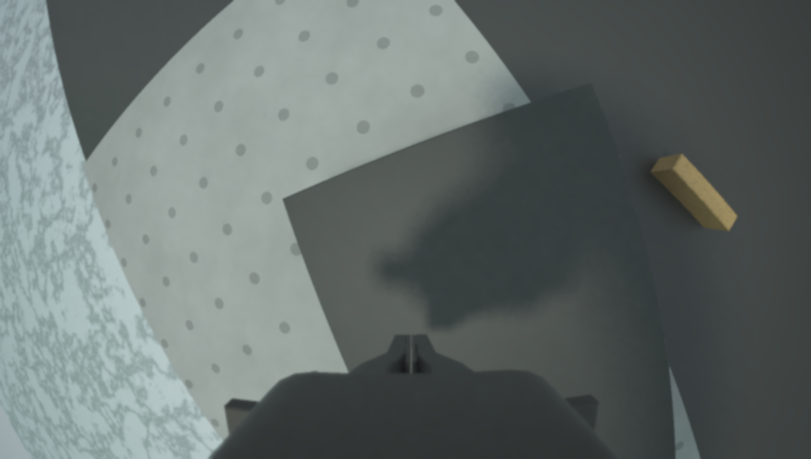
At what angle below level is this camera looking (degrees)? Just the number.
80
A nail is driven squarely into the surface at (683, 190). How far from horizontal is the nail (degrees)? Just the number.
0
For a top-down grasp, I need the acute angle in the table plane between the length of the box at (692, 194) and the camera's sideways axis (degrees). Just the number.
38
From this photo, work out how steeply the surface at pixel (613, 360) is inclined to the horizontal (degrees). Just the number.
0
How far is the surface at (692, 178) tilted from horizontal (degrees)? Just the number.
0
